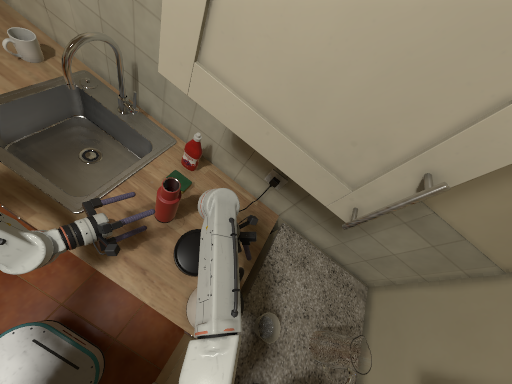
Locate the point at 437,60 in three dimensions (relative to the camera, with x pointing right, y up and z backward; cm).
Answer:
(19.6, 14.2, -22.1)

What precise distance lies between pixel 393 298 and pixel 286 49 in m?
1.170

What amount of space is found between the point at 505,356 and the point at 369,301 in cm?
50.8

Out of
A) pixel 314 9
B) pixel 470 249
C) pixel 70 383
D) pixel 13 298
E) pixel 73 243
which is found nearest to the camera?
pixel 314 9

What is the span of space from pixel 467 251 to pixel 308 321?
0.645 meters

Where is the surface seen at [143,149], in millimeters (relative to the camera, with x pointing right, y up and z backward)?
(-553, 209, -1005)

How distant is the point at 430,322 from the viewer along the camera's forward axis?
0.796m

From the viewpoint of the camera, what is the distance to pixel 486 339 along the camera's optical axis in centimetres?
64.6

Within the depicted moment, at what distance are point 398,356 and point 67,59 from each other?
1.548 meters

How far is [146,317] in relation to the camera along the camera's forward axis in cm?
136.4

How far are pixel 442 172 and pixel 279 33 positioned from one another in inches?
11.49

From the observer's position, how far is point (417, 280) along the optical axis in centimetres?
92.7

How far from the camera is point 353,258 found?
1031mm

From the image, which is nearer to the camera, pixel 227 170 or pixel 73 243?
pixel 73 243

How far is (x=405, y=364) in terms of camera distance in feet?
2.546

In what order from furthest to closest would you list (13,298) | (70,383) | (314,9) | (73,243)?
(13,298) > (70,383) > (73,243) > (314,9)

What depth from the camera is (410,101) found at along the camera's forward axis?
255 millimetres

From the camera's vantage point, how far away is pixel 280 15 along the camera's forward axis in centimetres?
25.6

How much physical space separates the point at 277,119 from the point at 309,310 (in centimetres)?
88.3

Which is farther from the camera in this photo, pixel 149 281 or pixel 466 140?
pixel 149 281

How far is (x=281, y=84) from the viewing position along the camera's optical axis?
0.312 metres

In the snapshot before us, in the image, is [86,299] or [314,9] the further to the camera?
[86,299]

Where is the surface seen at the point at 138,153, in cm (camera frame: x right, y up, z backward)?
(-60.1, 19.7, -104.6)
